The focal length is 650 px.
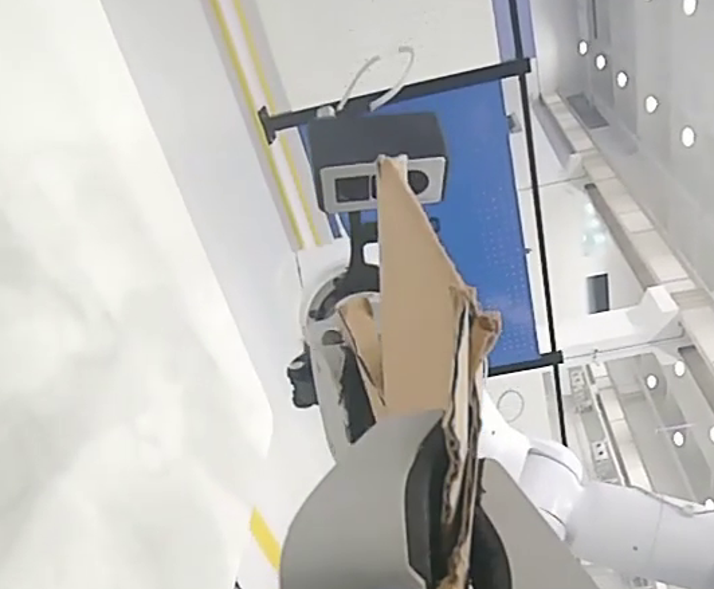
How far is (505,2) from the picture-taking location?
2895mm

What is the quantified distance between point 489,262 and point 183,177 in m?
1.61

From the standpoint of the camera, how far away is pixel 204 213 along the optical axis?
235.8 cm

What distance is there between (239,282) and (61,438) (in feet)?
6.82

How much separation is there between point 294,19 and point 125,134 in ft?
8.44

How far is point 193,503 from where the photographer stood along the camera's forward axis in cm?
55.7

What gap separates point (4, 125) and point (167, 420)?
230mm

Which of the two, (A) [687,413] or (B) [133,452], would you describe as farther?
(A) [687,413]

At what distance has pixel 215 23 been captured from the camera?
297.0 centimetres

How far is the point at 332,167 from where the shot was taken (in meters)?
0.34

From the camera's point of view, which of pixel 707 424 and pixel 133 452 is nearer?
pixel 133 452

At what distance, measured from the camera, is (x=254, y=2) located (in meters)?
2.99

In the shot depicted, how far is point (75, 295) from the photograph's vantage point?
47.7 cm

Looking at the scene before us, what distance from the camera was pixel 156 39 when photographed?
234.2 cm

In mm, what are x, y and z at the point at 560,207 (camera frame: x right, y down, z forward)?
(2326, -1023, 7601)

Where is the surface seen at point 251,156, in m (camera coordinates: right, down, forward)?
(-0.419, -0.546, 2.967)
